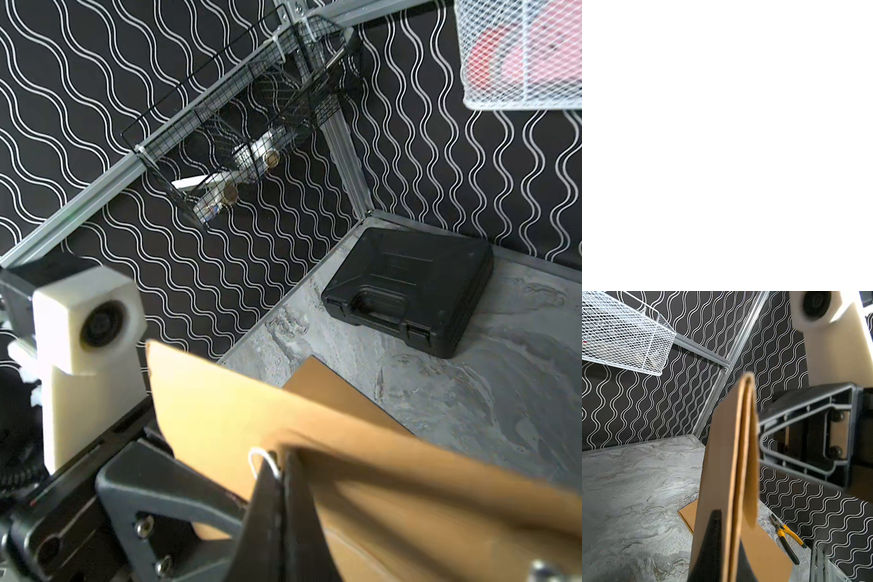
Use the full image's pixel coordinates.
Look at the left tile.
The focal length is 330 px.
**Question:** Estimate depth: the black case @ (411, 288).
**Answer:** The depth is 53.1 centimetres.

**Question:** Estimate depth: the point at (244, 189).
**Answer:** The depth is 66.9 centimetres.

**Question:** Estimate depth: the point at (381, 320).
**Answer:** The depth is 54.3 centimetres.

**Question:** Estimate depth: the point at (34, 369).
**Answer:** The depth is 13.2 centimetres.

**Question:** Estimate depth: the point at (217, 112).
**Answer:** The depth is 57.5 centimetres.

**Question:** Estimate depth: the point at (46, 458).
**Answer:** The depth is 13.2 centimetres.

